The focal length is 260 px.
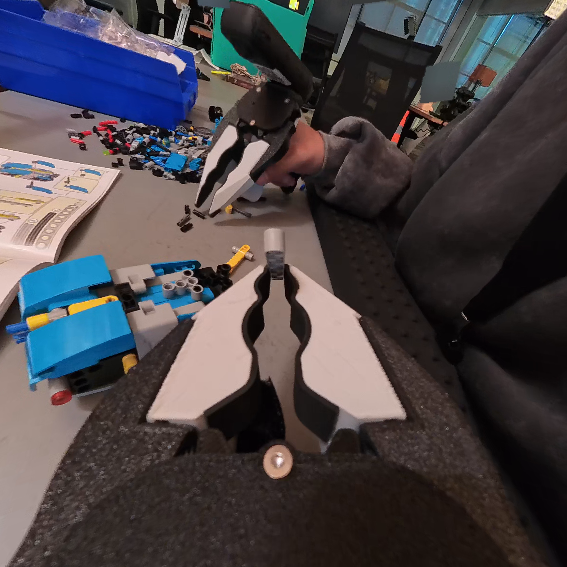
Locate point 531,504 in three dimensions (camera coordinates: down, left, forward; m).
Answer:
(0.141, -0.158, 0.164)

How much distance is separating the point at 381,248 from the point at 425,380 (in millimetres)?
310

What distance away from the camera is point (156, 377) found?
0.234ft

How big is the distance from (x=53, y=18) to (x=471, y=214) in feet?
2.283

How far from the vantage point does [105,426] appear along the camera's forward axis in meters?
0.060

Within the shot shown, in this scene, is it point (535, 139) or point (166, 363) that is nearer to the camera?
point (166, 363)

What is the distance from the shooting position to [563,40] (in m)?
0.224

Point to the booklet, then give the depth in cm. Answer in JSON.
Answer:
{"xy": [19, 195], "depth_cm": 25.1}

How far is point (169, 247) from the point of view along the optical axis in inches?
10.66

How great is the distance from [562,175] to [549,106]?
6.8 cm

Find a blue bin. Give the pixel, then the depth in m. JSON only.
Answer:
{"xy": [87, 63], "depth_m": 0.417}

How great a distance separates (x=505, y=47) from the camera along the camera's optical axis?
494.8 cm

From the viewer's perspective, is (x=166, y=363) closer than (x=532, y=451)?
Yes

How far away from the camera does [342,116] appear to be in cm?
136.3

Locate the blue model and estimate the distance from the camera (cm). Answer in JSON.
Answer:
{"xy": [77, 320], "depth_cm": 13.1}

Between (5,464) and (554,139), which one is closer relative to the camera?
(5,464)

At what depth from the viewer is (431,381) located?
72 mm

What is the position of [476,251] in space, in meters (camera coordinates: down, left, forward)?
(-0.028, -0.172, 0.236)

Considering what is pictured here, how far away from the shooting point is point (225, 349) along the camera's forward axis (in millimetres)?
81

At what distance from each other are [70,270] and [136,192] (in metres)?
0.211

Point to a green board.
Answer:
[290,32]
